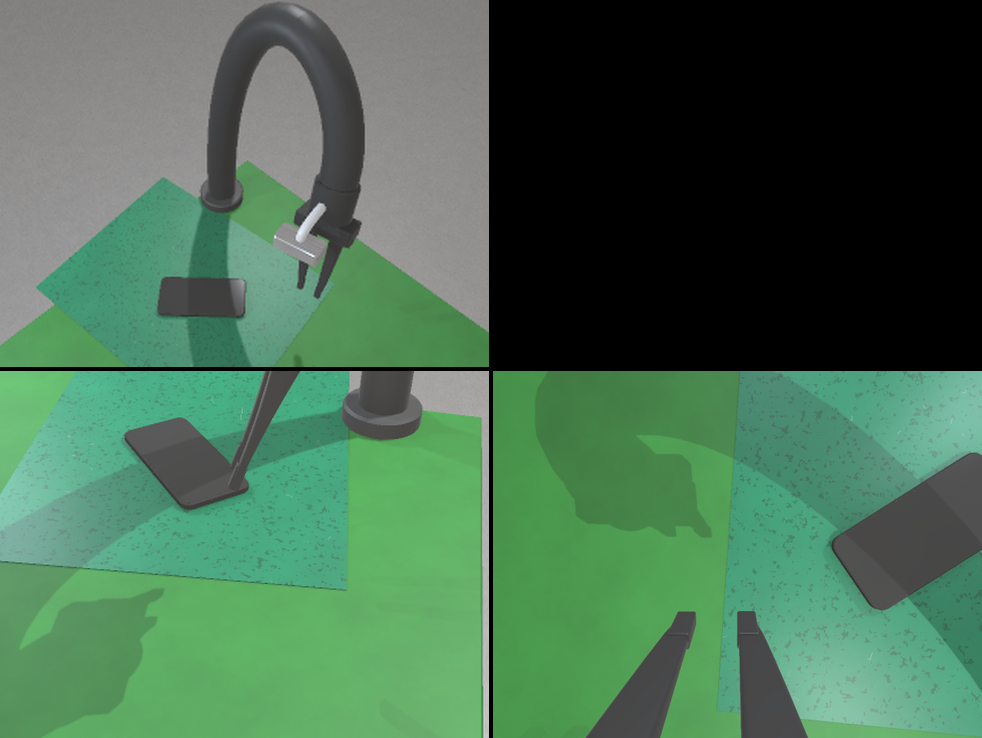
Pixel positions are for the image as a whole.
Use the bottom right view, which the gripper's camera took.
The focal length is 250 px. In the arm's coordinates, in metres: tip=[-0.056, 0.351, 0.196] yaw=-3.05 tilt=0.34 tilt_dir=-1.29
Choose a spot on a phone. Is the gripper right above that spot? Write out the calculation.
Phone: at (916, 535)
Where the gripper would land: (732, 600)
Error right in the picture: about 0.162 m
Error up in the picture: about 0.057 m
Picture right, in the arm's axes = (cos(yaw), sin(yaw)) = (cos(-3.05), sin(-3.05)) = (-0.996, -0.091)
Picture up, in the arm's axes = (-sin(yaw), cos(yaw)) = (0.091, -0.996)
Move = error right * picture right + error up * picture up = 0.162 * (-0.996, -0.091) + 0.057 * (0.091, -0.996) = (-0.156, -0.072) m
New position = tip + move = (-0.056, 0.351) + (-0.156, -0.072) = (-0.212, 0.279) m
Length of the move = sqrt((-0.156)^2 + (-0.072)^2) = 0.172 m
Lined up (within 0.02 m)? 0.172 >= 0.02, so no
